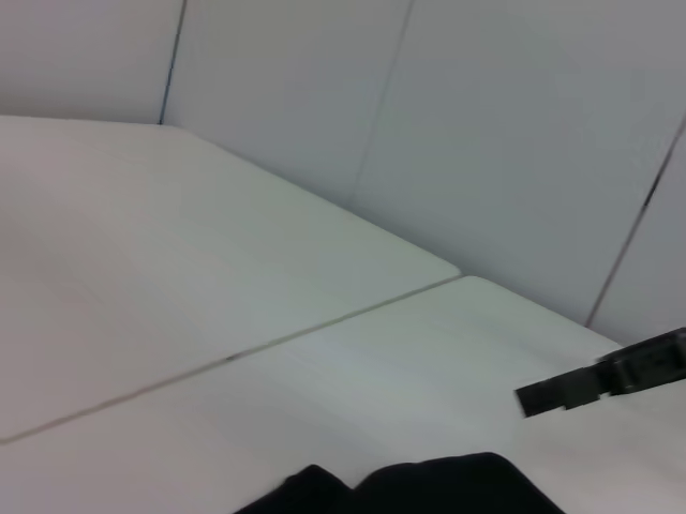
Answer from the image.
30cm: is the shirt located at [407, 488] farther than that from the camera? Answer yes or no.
yes

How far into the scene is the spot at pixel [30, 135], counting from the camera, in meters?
Its depth is about 0.827m.

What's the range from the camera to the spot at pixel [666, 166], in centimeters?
I'd estimate 73.9cm.

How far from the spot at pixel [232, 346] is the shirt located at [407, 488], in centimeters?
roughly 17.7cm

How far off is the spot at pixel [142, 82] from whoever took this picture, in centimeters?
104.3cm.

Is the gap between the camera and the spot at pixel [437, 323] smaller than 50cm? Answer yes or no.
no

